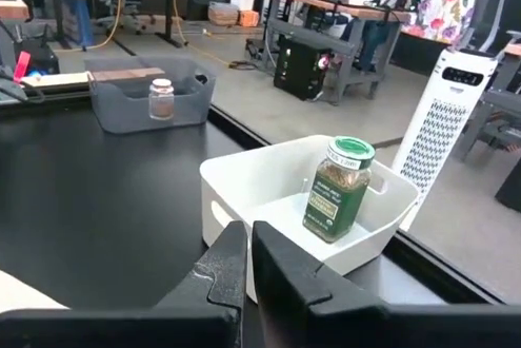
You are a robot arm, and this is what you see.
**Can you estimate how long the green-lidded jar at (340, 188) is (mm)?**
112 mm.

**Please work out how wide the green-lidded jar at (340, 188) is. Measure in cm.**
5.4 cm.

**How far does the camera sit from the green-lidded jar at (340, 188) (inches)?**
13.3 in.

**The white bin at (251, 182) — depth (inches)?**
15.2 in.

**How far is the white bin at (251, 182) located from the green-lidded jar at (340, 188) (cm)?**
9.8 cm.

